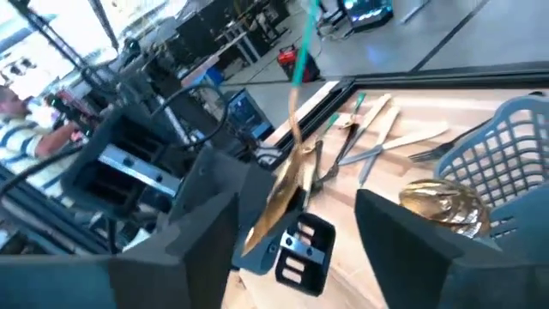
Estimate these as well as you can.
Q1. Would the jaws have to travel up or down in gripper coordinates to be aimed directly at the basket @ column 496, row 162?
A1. Down.

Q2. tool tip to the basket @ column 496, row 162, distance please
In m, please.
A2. Approximately 0.245 m.

